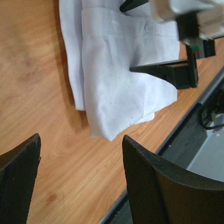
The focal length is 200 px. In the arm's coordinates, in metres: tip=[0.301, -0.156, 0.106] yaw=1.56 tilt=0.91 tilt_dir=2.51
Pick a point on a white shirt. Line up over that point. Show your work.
White shirt: at (123, 84)
Where the gripper would land: (26, 116)
Error right in the picture ≈ 0.129 m
Error up in the picture ≈ 0.036 m
Picture right, in the arm's axes = (cos(yaw), sin(yaw)) = (cos(1.56), sin(1.56)) = (0.011, 1.000)
Picture up, in the arm's axes = (-sin(yaw), cos(yaw)) = (-1.000, 0.011)
Move = error right × picture right + error up × picture up = 0.129 × (0.011, 1.000) + 0.036 × (-1.000, 0.011) = (-0.035, 0.129) m
Target = tip + move = (0.301, -0.156) + (-0.035, 0.129) = (0.266, -0.027) m
Length of the move = √((-0.035)² + 0.129²) = 0.134 m
Lined up before the move (within 0.02 m)? 0.134 ≥ 0.02, so no
